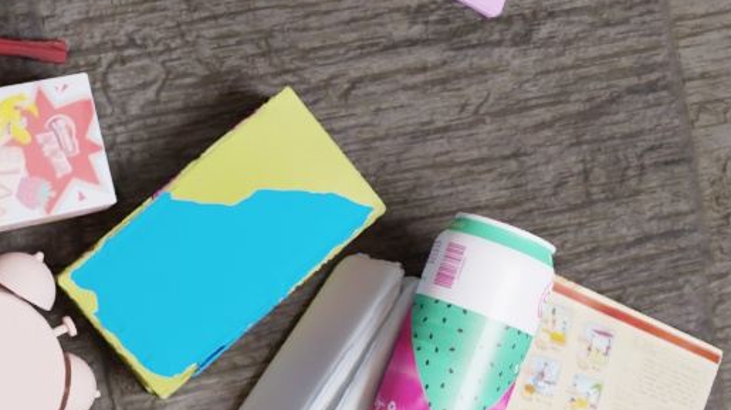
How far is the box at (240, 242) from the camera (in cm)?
95.6
